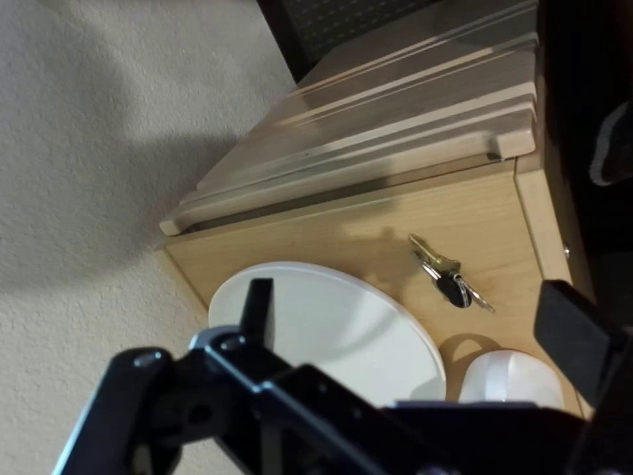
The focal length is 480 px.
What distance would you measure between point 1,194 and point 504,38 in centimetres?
58.4

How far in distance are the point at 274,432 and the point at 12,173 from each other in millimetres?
569

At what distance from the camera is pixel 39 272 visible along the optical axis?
1.820 ft

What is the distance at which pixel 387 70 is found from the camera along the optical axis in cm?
67.3

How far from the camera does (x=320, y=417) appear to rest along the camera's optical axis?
84 mm

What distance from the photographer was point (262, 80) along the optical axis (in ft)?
3.350

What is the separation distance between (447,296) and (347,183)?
0.130 m

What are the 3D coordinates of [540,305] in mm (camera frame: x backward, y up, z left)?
(-158, -22, -73)

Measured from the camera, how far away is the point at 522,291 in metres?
0.391

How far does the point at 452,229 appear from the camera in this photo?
38.1 centimetres

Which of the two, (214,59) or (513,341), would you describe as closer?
(513,341)

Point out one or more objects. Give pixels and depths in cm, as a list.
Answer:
- keys (451, 277): 40.0 cm
- rough pale wall (47, 212): 57.3 cm

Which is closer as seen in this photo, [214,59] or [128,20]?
[128,20]

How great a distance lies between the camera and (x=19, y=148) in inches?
21.89

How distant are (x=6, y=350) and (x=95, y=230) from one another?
0.175m

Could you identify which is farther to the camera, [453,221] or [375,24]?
[375,24]

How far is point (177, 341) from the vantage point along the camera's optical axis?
2.307ft

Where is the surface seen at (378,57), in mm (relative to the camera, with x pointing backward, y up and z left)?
(-786, 293, -101)
